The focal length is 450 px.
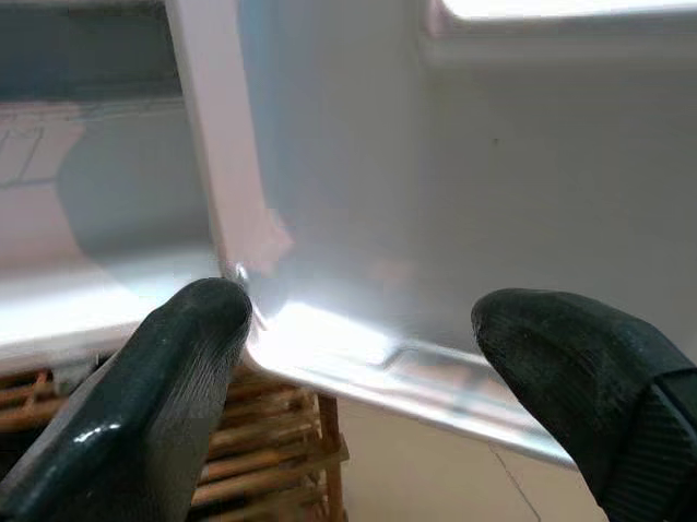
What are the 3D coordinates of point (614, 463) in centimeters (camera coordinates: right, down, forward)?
(4.0, 3.1, 6.6)

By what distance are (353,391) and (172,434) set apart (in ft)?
0.763

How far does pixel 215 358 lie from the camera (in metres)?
0.081

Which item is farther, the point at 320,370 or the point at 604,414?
the point at 320,370

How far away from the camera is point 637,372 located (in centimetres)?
6.1

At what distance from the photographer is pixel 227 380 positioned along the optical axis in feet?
0.302

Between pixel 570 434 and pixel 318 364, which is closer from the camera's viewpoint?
pixel 570 434

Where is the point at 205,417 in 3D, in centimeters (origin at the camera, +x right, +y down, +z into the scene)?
(-2.5, 2.8, 7.8)

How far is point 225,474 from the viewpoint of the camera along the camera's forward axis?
555mm

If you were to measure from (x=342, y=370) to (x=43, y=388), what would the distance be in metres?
0.317

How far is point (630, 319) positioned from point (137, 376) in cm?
7.5

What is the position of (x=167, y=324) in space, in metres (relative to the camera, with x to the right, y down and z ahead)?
(-0.029, 0.010, 0.072)

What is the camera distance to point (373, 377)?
0.291 metres

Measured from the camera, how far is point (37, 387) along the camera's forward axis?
1.405ft

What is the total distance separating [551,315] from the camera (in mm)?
80

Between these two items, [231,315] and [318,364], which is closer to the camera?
[231,315]

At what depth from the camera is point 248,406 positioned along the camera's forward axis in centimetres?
64.3

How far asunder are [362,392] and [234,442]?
0.389 m

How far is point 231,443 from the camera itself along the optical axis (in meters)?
0.598

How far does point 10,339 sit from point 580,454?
51.5cm

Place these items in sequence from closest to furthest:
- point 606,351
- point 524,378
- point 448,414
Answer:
point 606,351 < point 524,378 < point 448,414

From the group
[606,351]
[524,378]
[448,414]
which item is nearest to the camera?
[606,351]
